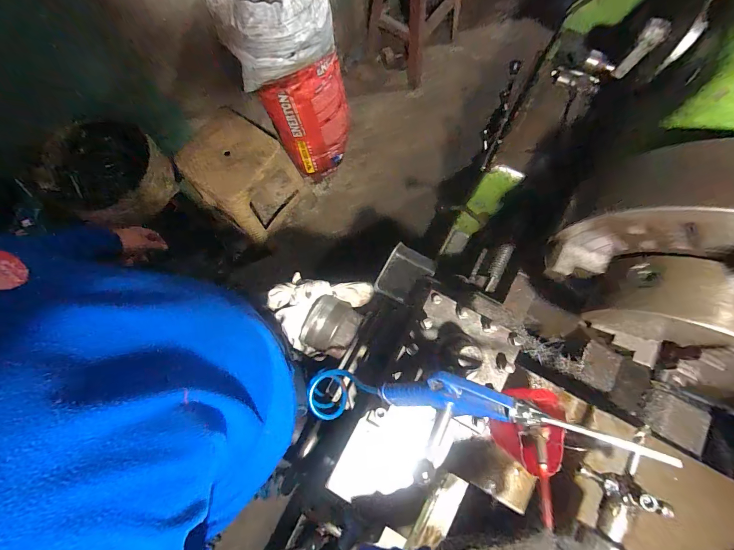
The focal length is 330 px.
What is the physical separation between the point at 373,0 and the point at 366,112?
500 mm

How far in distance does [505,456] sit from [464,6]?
6.640 ft

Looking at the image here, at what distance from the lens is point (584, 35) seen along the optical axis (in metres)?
0.874

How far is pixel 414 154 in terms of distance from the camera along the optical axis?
1.752 meters

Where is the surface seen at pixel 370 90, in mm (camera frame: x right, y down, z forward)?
(19, -1073, 1931)

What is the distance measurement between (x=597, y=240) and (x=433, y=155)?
136.0 centimetres

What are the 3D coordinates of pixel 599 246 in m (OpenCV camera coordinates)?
(0.350, -0.042, 0.500)

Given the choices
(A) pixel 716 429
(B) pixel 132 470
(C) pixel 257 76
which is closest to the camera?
(B) pixel 132 470

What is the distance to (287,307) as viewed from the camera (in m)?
0.630

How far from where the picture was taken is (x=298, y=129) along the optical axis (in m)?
1.414

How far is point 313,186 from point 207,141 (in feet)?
1.948

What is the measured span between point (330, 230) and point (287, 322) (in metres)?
1.063

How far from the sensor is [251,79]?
1.192 metres

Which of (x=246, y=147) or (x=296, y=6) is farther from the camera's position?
(x=246, y=147)

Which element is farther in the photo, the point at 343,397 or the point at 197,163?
the point at 197,163

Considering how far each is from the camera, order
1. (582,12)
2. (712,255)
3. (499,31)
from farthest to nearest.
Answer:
1. (499,31)
2. (582,12)
3. (712,255)

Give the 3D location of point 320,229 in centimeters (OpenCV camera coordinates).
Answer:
(-23.2, -22.4, 164.7)

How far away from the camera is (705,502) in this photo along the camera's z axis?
0.520 m

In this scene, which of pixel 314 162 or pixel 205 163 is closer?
pixel 205 163

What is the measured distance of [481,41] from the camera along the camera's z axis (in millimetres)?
1746

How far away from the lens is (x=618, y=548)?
0.390m

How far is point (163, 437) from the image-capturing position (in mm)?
247

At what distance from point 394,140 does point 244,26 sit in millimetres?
940
